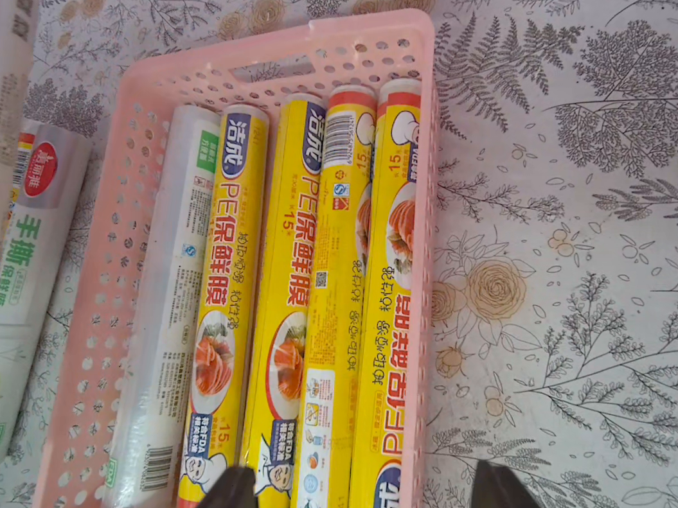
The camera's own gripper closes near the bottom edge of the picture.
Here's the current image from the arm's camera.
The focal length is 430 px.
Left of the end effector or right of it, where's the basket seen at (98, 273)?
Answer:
left
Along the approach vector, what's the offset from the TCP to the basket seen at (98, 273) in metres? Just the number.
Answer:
0.226
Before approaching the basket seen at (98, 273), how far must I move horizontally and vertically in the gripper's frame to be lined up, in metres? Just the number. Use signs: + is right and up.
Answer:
[-0.203, -0.075]
